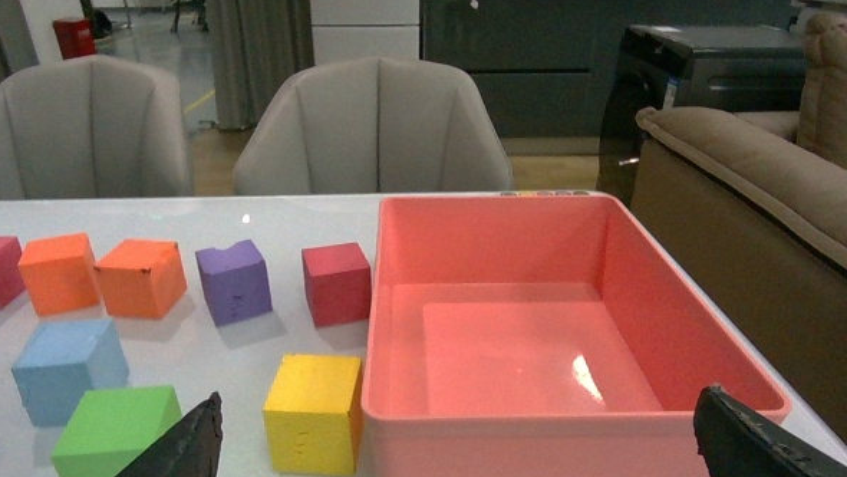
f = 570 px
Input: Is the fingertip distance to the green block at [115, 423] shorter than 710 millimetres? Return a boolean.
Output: true
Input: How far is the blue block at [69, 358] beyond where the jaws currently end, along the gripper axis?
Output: 270 millimetres
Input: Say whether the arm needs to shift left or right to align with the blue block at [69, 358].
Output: left
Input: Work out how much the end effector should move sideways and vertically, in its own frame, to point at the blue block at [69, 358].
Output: 254 millimetres to the left, 202 millimetres down
